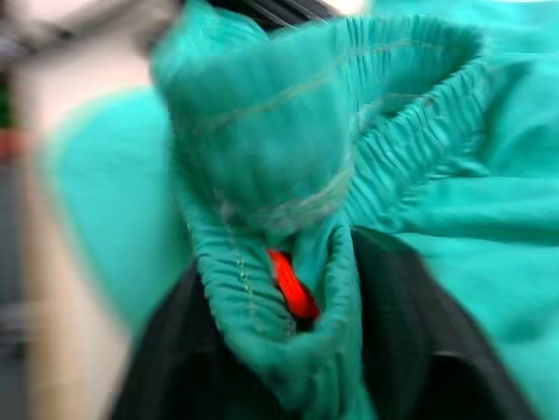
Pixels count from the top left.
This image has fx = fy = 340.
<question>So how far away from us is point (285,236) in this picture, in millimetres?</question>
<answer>It's 72 millimetres away.</answer>
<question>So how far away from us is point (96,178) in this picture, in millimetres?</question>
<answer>It's 123 millimetres away.</answer>
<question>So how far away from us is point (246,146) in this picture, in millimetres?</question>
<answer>It's 61 millimetres away.</answer>
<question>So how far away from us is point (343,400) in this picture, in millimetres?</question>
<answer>It's 64 millimetres away.</answer>
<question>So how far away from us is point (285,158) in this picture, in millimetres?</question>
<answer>It's 63 millimetres away.</answer>
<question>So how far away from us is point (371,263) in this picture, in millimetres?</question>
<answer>It's 69 millimetres away.</answer>
